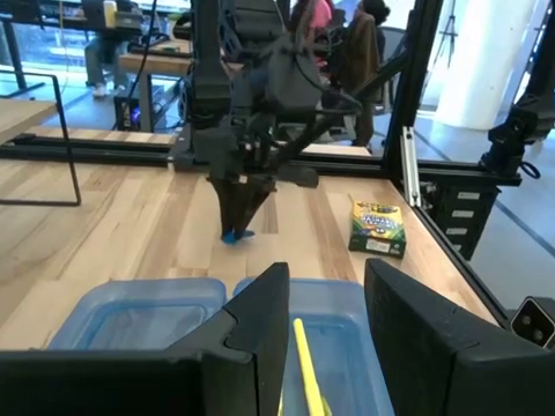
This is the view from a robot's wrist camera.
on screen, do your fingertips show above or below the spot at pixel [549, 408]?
Above.
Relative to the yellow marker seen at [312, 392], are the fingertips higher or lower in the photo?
Higher.
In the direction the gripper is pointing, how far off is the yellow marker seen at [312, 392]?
13.8 cm.
